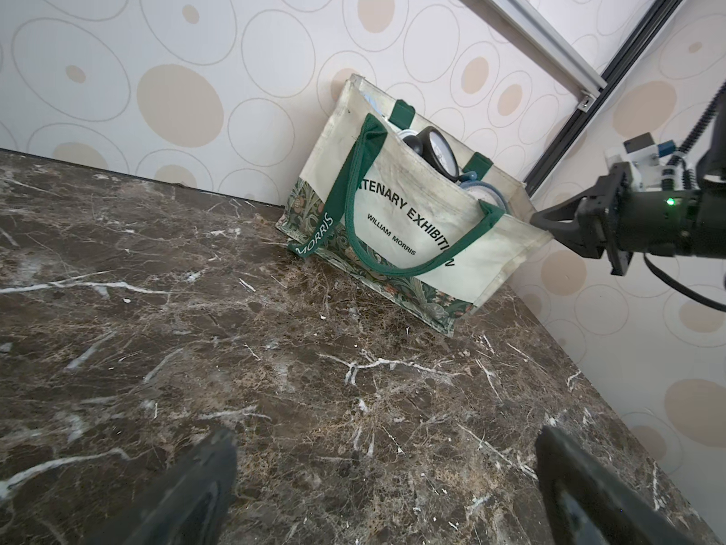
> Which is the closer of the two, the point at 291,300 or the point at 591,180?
the point at 291,300
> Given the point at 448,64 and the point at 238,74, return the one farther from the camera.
the point at 448,64
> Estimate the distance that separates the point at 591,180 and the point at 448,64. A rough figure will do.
around 43 centimetres
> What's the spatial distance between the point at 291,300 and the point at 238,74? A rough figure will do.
around 32 centimetres
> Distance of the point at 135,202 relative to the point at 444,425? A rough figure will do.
around 48 centimetres
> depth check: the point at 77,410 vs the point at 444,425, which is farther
the point at 444,425
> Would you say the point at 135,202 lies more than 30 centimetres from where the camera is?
yes
